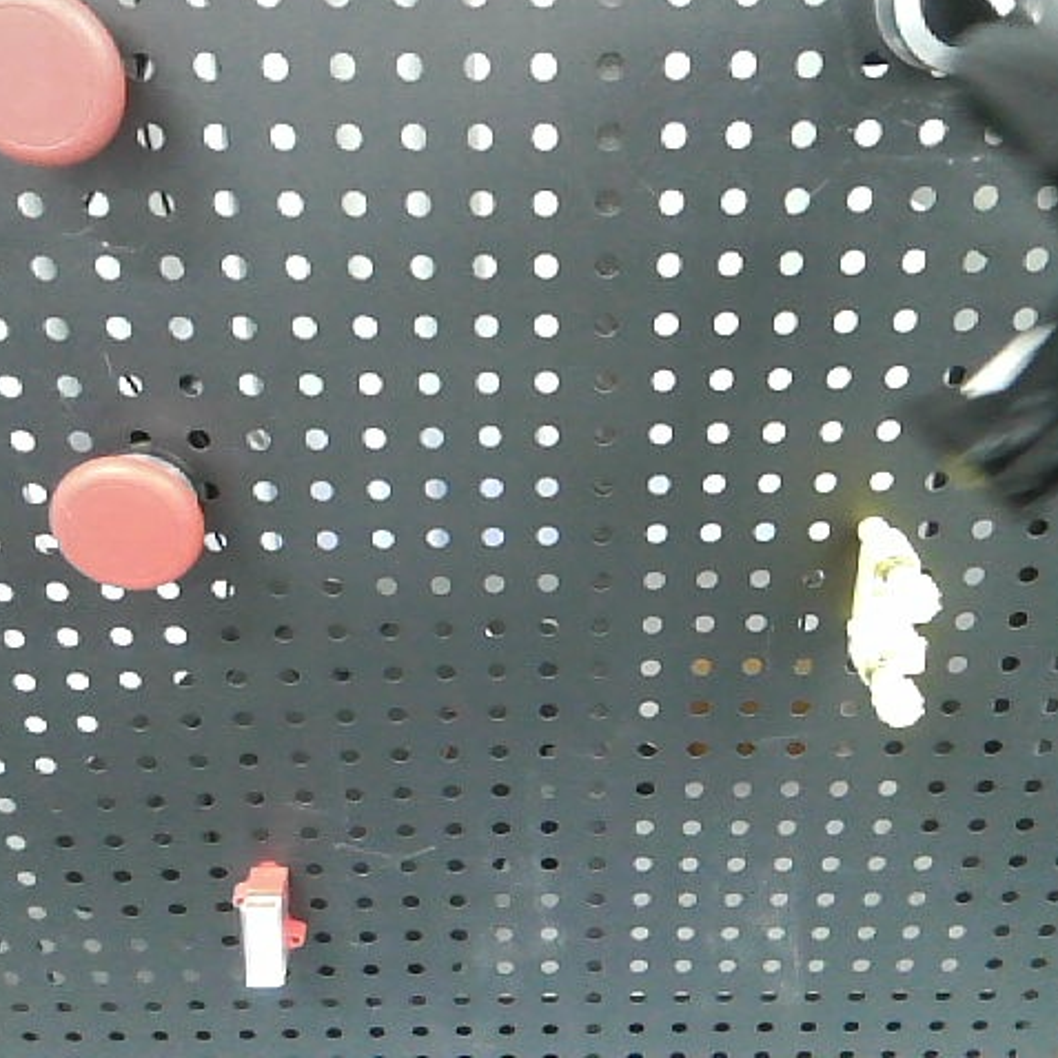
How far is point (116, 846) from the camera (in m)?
0.36
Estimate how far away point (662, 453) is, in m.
0.30
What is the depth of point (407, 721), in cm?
34.3
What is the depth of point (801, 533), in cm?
31.6
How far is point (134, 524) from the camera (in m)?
0.28
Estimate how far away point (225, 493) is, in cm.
30.5
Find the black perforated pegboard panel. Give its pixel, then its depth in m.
(349, 551), 0.315 m
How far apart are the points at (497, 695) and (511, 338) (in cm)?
11.5
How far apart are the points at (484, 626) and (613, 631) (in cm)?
3.9
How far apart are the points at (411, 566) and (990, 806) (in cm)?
20.9
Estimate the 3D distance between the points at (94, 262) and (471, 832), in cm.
21.0
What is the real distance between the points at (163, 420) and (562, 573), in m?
0.12
